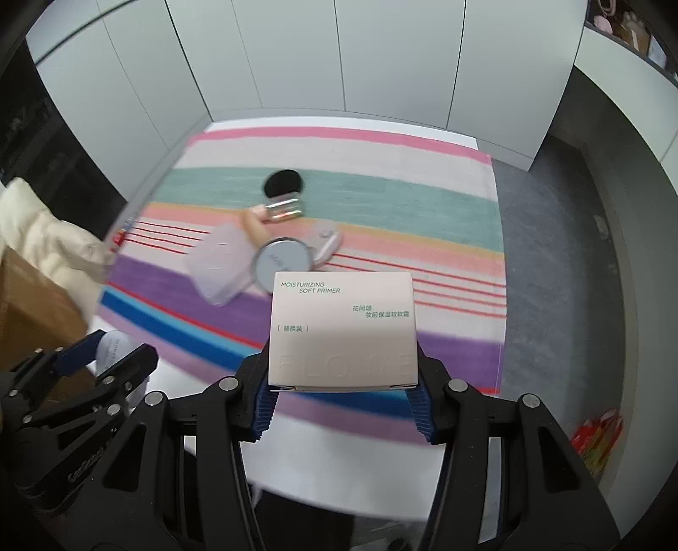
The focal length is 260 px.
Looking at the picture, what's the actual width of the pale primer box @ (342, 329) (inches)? ~1.9in
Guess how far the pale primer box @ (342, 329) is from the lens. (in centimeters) ~8.5cm
